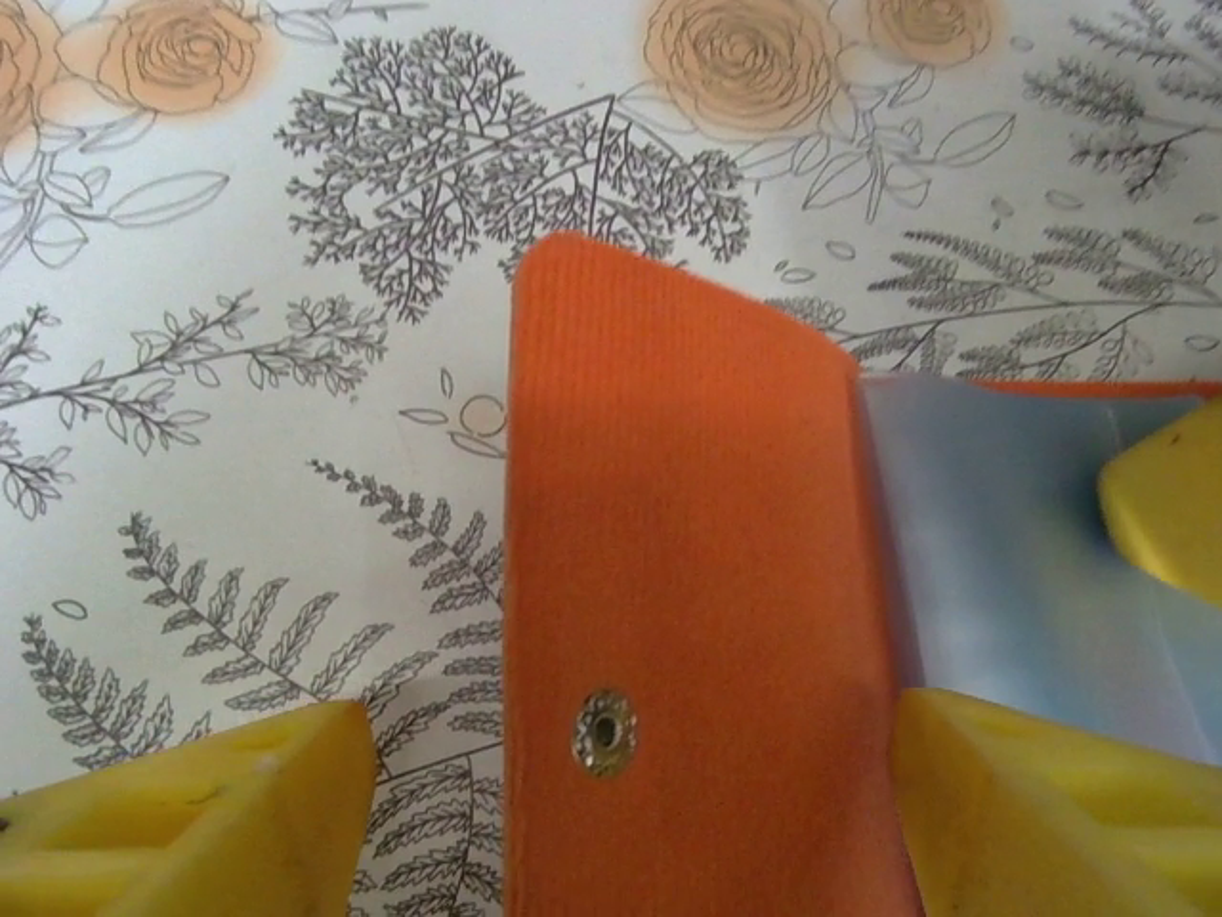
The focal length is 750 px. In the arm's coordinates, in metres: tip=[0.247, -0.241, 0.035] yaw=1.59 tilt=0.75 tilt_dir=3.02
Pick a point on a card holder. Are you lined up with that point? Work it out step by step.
Card holder: at (688, 574)
Going straight down, the gripper lands at: (624, 728)
Offset right in the image ≈ 0.009 m
Offset up in the image ≈ 0.021 m
Image right, in the arm's axes = (cos(yaw), sin(yaw)) = (cos(1.59), sin(1.59)) = (-0.019, 1.000)
Image up, in the arm's axes = (-sin(yaw), cos(yaw)) = (-1.000, -0.019)
Move = offset right × image right + offset up × image up = 0.009 × (-0.019, 1.000) + 0.021 × (-1.000, -0.019) = (-0.021, 0.009) m
Goal = tip + move = (0.247, -0.241) + (-0.021, 0.009) = (0.226, -0.232) m
Distance to move = √((-0.021)² + 0.009²) = 0.023 m
Lined up (within 0.02 m)? 0.023 ≥ 0.02, so no
